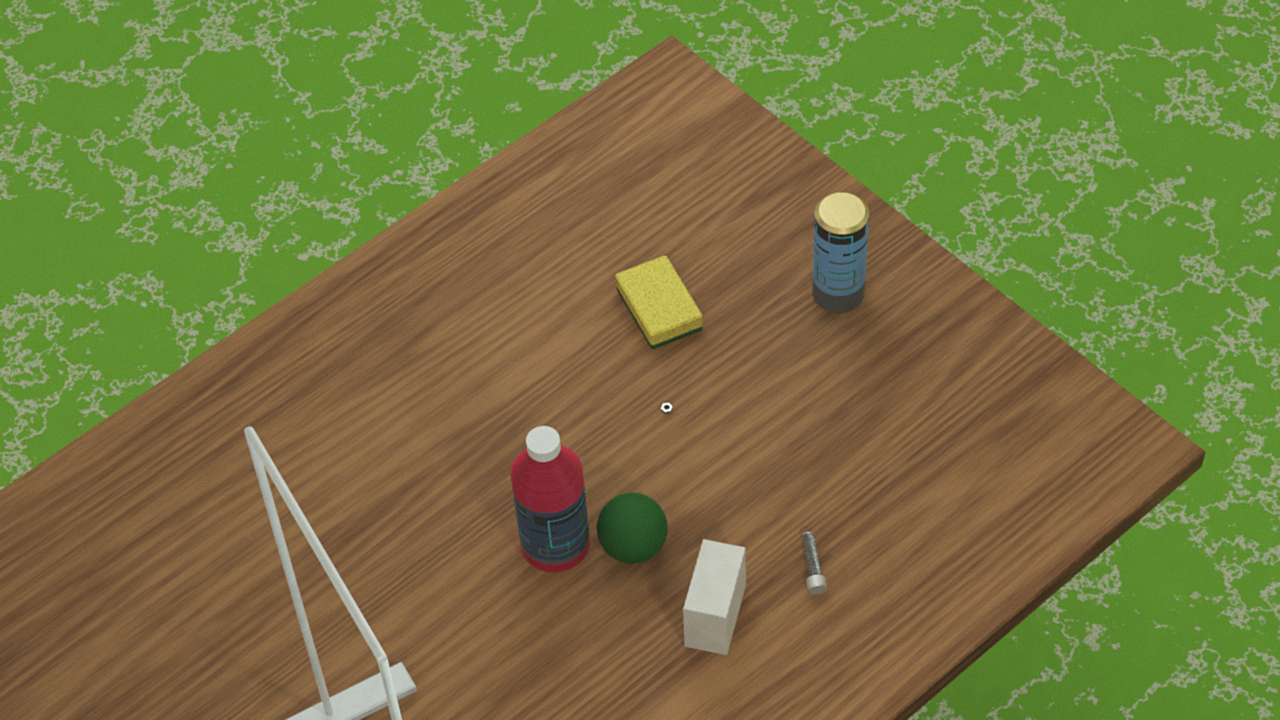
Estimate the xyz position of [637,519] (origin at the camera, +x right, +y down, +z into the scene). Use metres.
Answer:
(-0.002, 0.148, 2.294)

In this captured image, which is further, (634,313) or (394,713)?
(634,313)

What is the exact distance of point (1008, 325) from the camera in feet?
8.178

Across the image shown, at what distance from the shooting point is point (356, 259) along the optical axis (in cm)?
257.4

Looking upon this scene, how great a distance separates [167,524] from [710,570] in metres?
0.537

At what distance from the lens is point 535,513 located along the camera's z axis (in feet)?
7.414

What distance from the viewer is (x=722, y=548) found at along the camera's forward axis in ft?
7.438

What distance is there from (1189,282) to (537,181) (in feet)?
3.892

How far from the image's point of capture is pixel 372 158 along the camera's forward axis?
3.624 meters

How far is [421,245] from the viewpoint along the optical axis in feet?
8.473

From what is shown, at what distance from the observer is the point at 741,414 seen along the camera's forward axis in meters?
2.439

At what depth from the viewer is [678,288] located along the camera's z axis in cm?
250.4

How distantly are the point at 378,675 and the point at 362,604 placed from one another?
8.7 cm

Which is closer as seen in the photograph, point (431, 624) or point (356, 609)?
point (356, 609)

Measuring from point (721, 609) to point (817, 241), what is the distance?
0.411 m

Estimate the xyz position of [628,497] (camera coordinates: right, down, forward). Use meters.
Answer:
(-0.011, 0.128, 2.310)

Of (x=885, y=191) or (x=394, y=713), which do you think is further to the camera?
(x=885, y=191)
